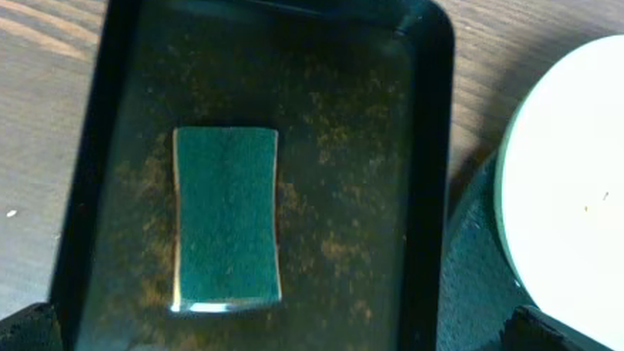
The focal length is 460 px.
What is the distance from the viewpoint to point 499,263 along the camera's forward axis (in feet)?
0.96

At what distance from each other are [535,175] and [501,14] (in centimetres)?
11.9

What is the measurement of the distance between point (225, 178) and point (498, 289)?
180mm

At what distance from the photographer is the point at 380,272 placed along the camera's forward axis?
0.27 meters

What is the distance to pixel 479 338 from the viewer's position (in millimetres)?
281

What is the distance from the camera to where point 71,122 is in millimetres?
249

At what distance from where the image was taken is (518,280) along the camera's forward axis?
267mm

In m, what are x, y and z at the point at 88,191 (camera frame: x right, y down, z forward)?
(-0.113, 0.008, 0.227)

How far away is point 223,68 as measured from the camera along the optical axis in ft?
0.89

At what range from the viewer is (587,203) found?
0.953ft

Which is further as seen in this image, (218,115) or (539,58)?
(539,58)

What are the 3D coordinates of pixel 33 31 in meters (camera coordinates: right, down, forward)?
(-0.160, -0.082, 0.251)

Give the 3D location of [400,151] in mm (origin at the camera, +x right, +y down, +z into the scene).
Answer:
(53, -15, 286)

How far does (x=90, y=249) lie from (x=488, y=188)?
23.6 cm

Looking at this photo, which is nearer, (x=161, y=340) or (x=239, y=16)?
(x=161, y=340)

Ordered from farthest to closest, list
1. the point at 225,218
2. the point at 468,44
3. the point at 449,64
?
1. the point at 468,44
2. the point at 449,64
3. the point at 225,218

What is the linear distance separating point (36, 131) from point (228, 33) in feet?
0.40

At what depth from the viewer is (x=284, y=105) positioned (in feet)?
0.90

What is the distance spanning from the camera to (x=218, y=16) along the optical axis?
0.899 ft

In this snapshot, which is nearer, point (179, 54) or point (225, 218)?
point (225, 218)

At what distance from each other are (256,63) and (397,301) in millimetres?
162

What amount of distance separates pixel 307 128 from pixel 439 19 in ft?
0.32

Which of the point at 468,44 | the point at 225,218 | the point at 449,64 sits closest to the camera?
the point at 225,218
